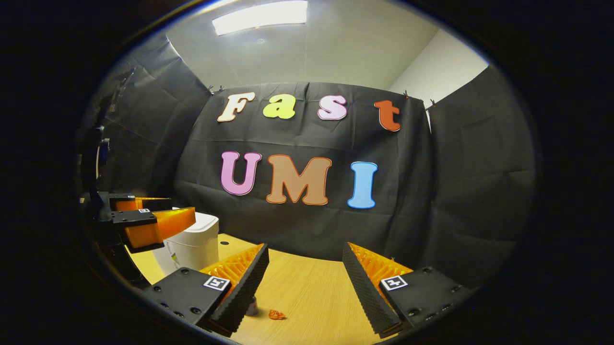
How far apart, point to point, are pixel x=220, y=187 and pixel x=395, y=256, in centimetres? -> About 117.3cm.
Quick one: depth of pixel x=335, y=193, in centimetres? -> Roughly 83.1cm from the viewpoint.
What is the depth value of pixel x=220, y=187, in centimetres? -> Approximately 89.2cm.
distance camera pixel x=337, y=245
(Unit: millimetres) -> It's roughly 798mm from the lens.
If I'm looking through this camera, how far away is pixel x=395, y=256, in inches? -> 29.5in, roughly.
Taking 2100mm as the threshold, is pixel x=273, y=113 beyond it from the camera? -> no
